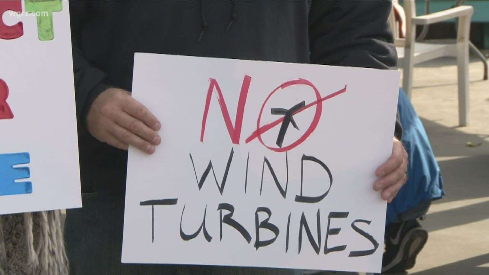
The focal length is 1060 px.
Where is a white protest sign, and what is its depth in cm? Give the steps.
Pixel: (260, 165)
Edges: (127, 170), (390, 155)
Size in the image = √((390 − 127)² + (170 − 155)²) = 263 px
Actual size ≈ 52.7 cm
Depth = focal length × actual size ÷ size in the image = 1060 × 52.7 ÷ 263 = 212.4 cm
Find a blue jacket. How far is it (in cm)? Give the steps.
Pixel: (417, 165)
Edges: (400, 88), (416, 205)
Size in the image = √((416 − 400)² + (205 − 88)²) = 118 px
Actual size ≈ 37.3 cm
Depth = focal length × actual size ÷ size in the image = 1060 × 37.3 ÷ 118 = 335.1 cm
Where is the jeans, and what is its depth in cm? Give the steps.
Pixel: (107, 244)
Edges: (64, 228), (301, 273)
Size in the image = √((301 − 64)² + (273 − 228)²) = 241 px
Actual size ≈ 51.9 cm
Depth = focal length × actual size ÷ size in the image = 1060 × 51.9 ÷ 241 = 228.3 cm
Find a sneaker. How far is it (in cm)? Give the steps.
Pixel: (402, 245)
Edges: (389, 272), (416, 219)
Size in the image = √((416 − 389)² + (272 − 219)²) = 59 px
Actual size ≈ 19.5 cm
Depth = focal length × actual size ÷ size in the image = 1060 × 19.5 ÷ 59 = 350.3 cm
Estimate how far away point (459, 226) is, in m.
3.924
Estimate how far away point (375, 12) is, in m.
2.336
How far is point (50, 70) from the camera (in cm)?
196.1
